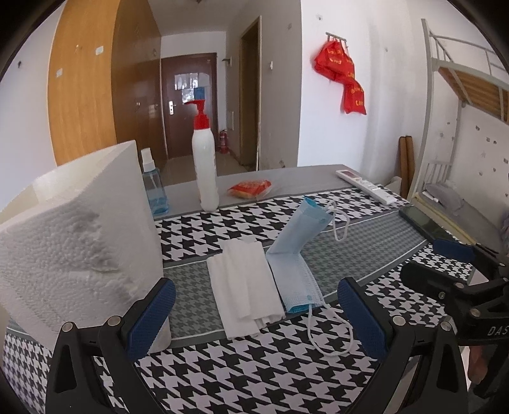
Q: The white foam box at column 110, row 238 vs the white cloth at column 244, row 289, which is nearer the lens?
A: the white foam box
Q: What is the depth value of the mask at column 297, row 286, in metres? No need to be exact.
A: approximately 0.20 metres
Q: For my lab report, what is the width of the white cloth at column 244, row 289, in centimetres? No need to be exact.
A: approximately 7 centimetres
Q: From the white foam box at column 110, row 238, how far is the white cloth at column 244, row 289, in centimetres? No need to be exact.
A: approximately 14 centimetres
